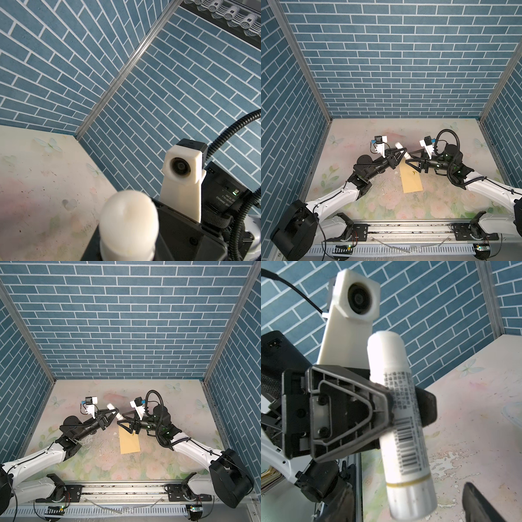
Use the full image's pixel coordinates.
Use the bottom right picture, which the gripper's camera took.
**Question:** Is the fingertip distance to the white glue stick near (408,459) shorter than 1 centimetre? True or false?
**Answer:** false

